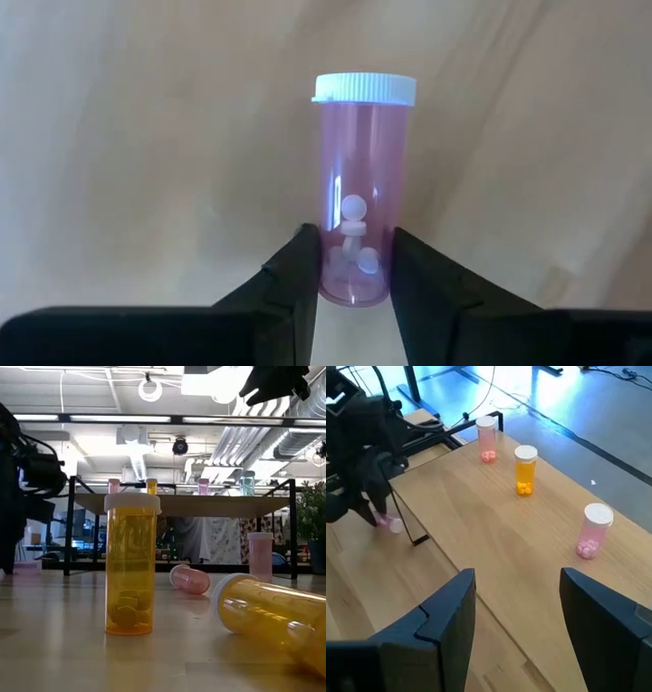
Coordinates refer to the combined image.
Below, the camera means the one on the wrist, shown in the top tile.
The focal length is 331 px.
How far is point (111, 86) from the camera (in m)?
0.10
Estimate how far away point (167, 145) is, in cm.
10.7
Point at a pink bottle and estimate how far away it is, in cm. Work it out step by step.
Pixel: (359, 188)
Edges: (363, 72), (363, 306)
Size in the image = 306 - 72 = 234 px
Real size ~ 6.6 cm
Distance = focal length * real size / size in the image = 331 * 6.6 / 234 = 9.3 cm
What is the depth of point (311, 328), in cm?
7.9
